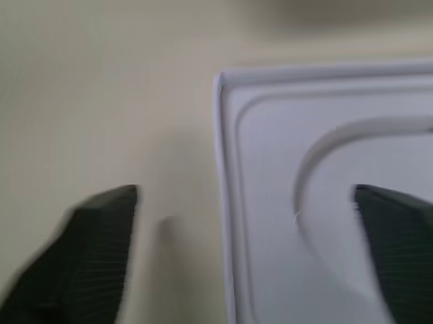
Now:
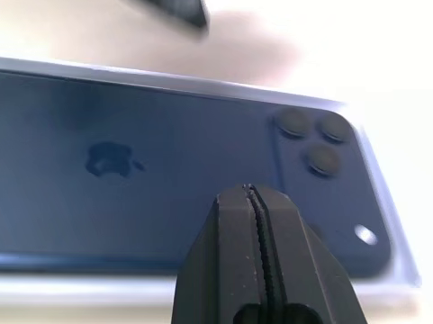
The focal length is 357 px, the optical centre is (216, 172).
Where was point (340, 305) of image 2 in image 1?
on the gripper
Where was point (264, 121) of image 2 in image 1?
out of view
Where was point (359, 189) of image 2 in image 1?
out of view
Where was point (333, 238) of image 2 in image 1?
out of view
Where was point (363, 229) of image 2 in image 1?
out of view
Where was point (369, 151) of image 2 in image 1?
out of view
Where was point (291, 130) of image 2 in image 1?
out of view
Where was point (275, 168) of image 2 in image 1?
out of view
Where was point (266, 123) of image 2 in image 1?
out of view
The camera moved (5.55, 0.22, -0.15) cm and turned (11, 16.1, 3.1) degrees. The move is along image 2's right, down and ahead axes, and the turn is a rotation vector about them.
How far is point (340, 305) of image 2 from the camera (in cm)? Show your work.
In image 1: it moves with the camera, so can't triangulate
Depth by eye ≈ 5.8 cm
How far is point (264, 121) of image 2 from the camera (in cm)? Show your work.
In image 1: out of view, so can't triangulate
Depth by eye ≈ 15.3 cm
